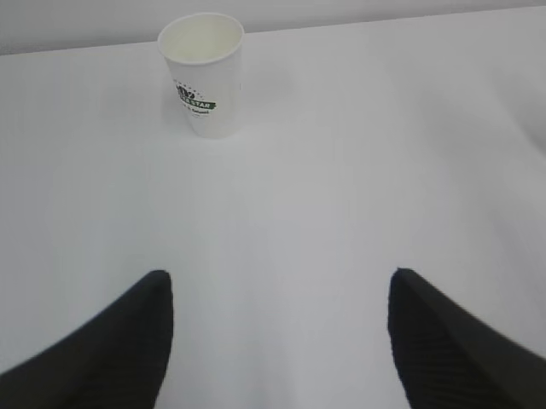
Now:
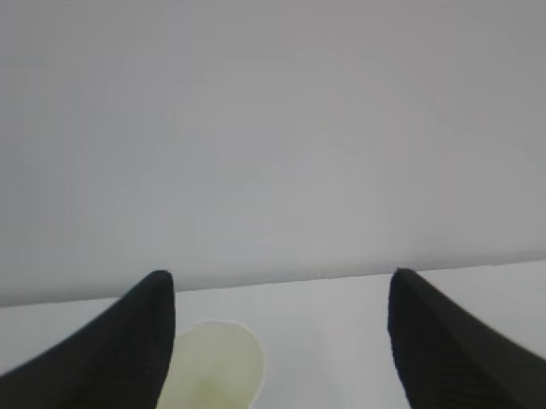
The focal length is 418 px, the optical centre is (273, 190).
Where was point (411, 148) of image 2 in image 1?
out of view
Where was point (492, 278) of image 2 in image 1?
[421, 20]
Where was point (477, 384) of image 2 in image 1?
on the gripper
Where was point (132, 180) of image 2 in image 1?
out of view
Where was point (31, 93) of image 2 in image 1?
out of view
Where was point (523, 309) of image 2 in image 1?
[438, 38]
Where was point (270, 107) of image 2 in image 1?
out of view
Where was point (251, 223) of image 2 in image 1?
out of view
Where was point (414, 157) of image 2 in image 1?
out of view
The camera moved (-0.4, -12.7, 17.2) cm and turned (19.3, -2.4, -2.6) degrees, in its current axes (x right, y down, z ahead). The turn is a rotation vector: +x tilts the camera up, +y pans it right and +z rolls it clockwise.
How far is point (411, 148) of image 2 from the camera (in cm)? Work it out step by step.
Same point in image 1: out of view, so can't triangulate
Depth by eye ≈ 42.7 cm
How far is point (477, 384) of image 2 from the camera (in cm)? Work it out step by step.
Same point in image 1: it moves with the camera, so can't triangulate
Depth by eye ≈ 7.3 cm
